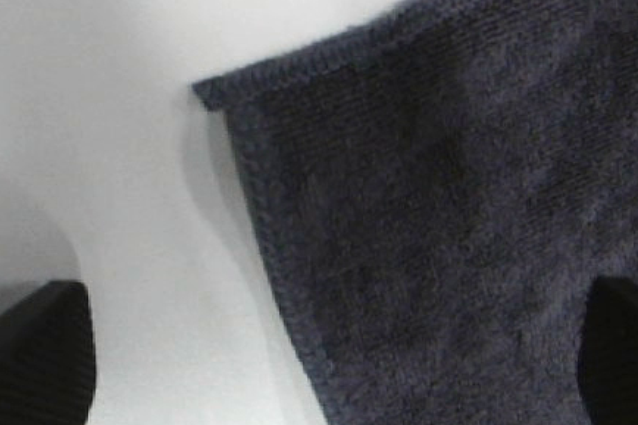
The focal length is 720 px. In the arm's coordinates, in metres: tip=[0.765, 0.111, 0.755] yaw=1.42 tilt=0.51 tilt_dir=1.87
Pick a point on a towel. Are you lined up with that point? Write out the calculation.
Towel: pixel (582, 111)
Where the gripper would land: (285, 290)
Gap right in the image ≈ 0.074 m
Gap up in the image ≈ 0.032 m
Image right, in the arm's axes = (cos(yaw), sin(yaw)) = (cos(1.42), sin(1.42)) = (0.150, 0.989)
Image up, in the arm's axes = (-sin(yaw), cos(yaw)) = (-0.989, 0.150)
Move = gap right · image right + gap up · image up = 0.074 · (0.150, 0.989) + 0.032 · (-0.989, 0.150) = (-0.021, 0.078) m
Target = tip + move = (0.765, 0.111) + (-0.021, 0.078) = (0.744, 0.189) m
Distance to move = √((-0.021)² + 0.078²) = 0.081 m
Lined up (within 0.02 m)? 0.081 ≥ 0.02, so no
